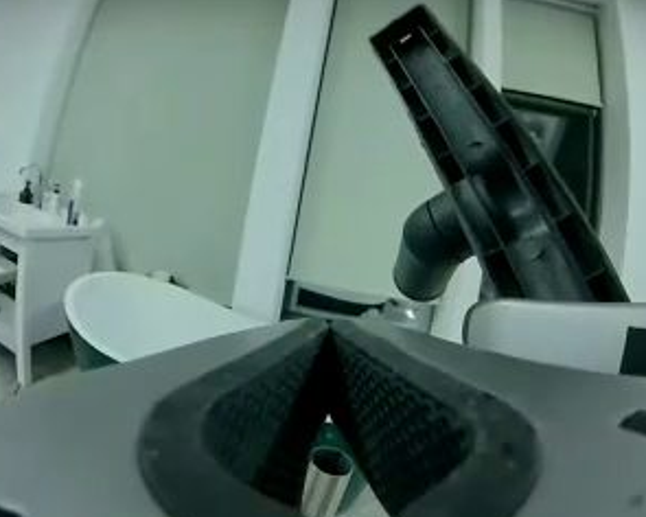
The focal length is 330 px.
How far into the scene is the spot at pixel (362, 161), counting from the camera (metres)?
Approximately 1.599 metres.
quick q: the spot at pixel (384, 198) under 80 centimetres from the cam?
nope
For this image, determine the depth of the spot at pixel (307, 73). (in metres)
It's about 1.419 metres away.
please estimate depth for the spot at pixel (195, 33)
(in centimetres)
It's about 158.3 centimetres away.
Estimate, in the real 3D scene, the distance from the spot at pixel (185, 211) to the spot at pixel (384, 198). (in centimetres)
Approximately 106.8 centimetres.
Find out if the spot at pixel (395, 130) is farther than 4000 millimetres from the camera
nope
